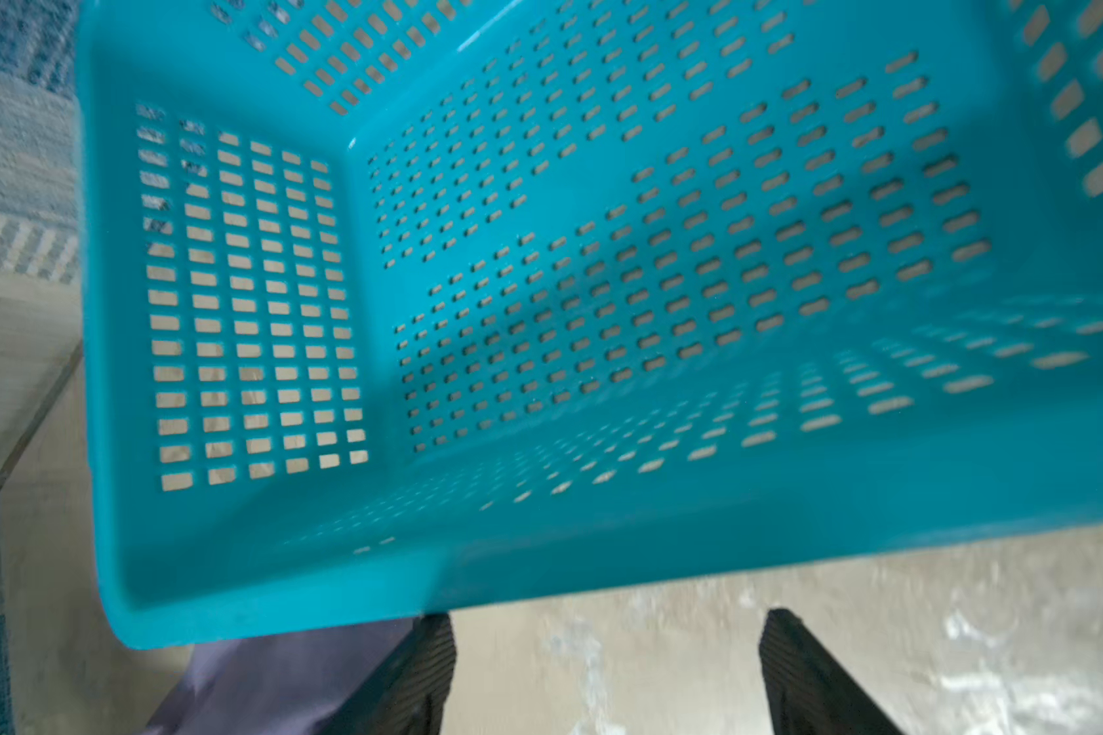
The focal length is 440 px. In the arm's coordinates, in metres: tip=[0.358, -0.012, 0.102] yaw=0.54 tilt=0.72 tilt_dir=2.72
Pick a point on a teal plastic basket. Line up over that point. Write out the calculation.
Teal plastic basket: pixel (258, 306)
Spot straight below the gripper: (698, 564)
Error right in the picture ~ -0.188 m
Error up in the picture ~ 0.096 m
Picture right, in the arm's axes = (cos(yaw), sin(yaw)) = (cos(0.54), sin(0.54)) = (0.858, 0.514)
Picture up, in the arm's axes = (-sin(yaw), cos(yaw)) = (-0.514, 0.858)
Move = error right * picture right + error up * picture up = -0.188 * (0.858, 0.514) + 0.096 * (-0.514, 0.858) = (-0.211, -0.014) m
Target = tip + move = (0.358, -0.012) + (-0.211, -0.014) = (0.147, -0.026) m
Length of the move = sqrt((-0.211)**2 + (-0.014)**2) = 0.211 m
Lined up before the move (within 0.02 m)? 0.211 >= 0.02, so no
